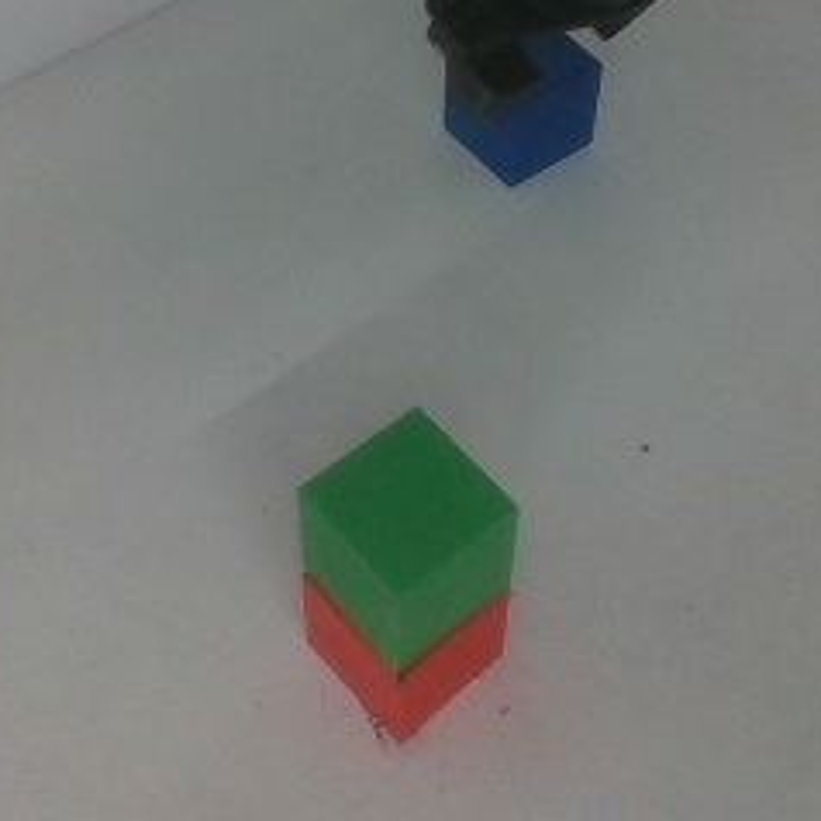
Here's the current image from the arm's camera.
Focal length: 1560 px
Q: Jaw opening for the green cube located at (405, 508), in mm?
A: Approx. 63 mm
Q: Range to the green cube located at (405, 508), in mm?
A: Approx. 478 mm
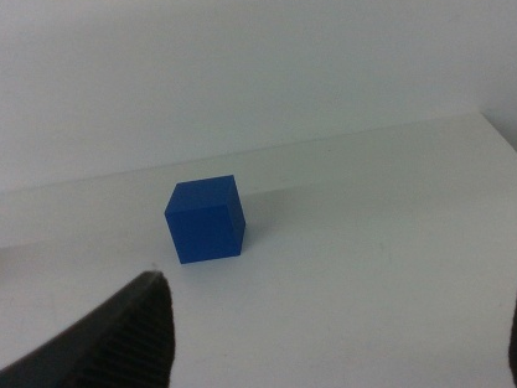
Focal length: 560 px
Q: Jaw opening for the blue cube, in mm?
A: Approx. 62 mm
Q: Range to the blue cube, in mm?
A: Approx. 443 mm
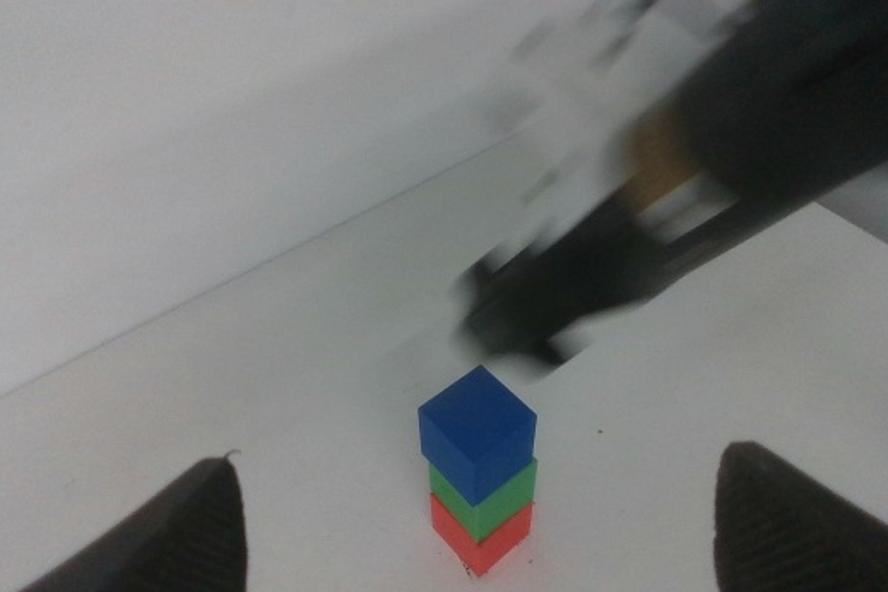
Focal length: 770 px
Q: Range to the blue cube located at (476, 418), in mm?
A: Approx. 445 mm
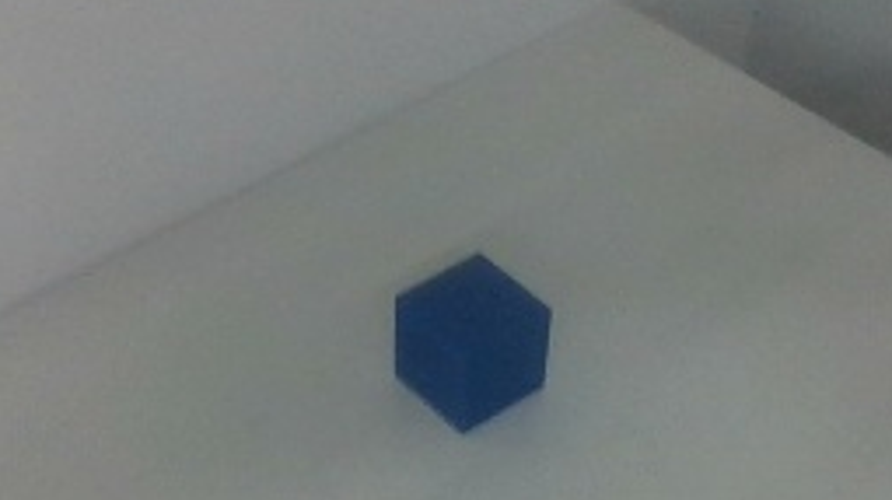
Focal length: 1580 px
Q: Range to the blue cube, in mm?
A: Approx. 708 mm
